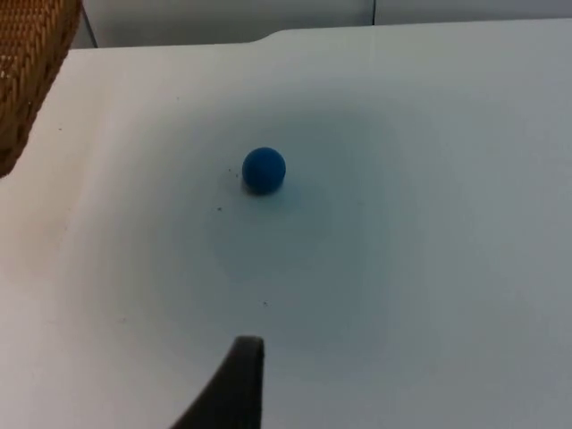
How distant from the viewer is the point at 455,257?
46.3cm

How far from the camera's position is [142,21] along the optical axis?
2.508 feet

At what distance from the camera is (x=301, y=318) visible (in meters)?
0.434

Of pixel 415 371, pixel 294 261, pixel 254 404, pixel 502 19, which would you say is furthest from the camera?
pixel 502 19

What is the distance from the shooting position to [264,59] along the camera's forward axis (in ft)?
2.231

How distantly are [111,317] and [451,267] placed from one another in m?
0.284

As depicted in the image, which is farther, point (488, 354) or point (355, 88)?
point (355, 88)

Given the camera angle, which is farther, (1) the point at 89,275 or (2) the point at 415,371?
(1) the point at 89,275

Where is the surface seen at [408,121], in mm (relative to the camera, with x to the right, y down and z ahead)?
(132, -117, 585)

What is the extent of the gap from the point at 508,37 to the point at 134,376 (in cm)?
58.3

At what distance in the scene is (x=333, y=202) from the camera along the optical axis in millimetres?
514

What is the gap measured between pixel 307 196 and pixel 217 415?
44.3 centimetres

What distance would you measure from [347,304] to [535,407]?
5.91 inches

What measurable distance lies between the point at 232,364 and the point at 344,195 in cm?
42.8

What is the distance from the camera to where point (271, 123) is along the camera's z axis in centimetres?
59.7

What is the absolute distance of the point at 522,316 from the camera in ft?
1.387

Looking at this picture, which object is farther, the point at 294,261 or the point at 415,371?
the point at 294,261

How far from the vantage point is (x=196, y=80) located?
25.93 inches

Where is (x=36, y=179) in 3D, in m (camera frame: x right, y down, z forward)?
(-0.254, -0.052, 0.560)

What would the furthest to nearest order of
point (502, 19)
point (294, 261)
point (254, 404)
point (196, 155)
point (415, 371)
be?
point (502, 19)
point (196, 155)
point (294, 261)
point (415, 371)
point (254, 404)

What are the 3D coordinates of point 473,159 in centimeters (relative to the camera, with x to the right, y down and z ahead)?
(18.5, -7.0, 53.9)

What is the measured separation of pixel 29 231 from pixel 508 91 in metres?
0.517

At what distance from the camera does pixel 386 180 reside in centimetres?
52.9
